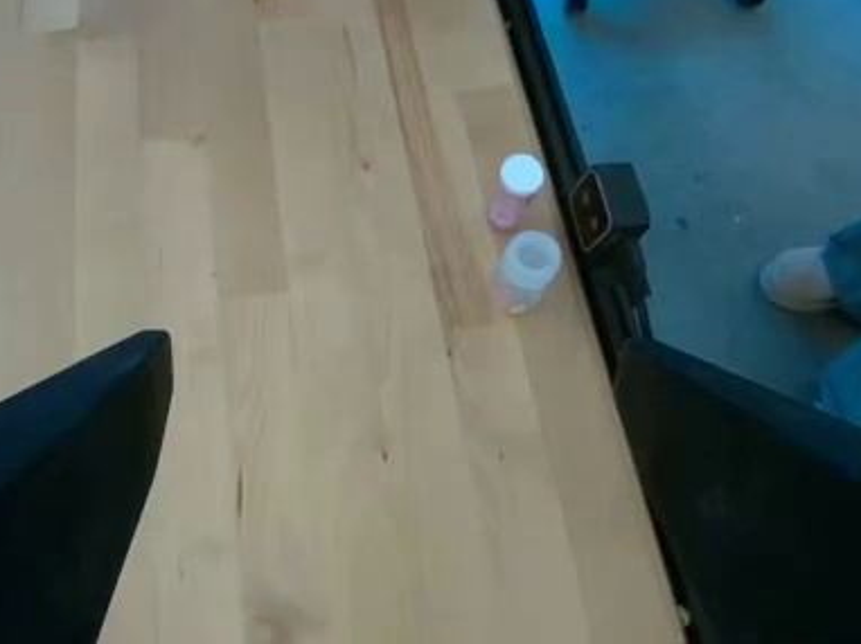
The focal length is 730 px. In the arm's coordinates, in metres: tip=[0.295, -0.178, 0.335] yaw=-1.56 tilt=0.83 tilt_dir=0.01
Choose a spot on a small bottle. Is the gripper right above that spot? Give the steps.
Small bottle: pixel (521, 172)
Where the gripper would land: (350, 556)
Offset right in the picture: about 0.104 m
Offset up in the picture: about 0.211 m
Picture right, in the arm's axes = (cos(yaw), sin(yaw)) = (cos(-1.56), sin(-1.56)) = (0.011, -1.000)
Picture up, in the arm's axes = (-sin(yaw), cos(yaw)) = (1.000, 0.011)
Move = offset right * picture right + offset up * picture up = 0.104 * (0.011, -1.000) + 0.211 * (1.000, 0.011) = (0.212, -0.102) m
Goal = tip + move = (0.295, -0.178) + (0.212, -0.102) = (0.507, -0.280) m
Length of the move = sqrt(0.212^2 + (-0.102)^2) = 0.235 m
Lined up (within 0.02 m)? 0.235 >= 0.02, so no
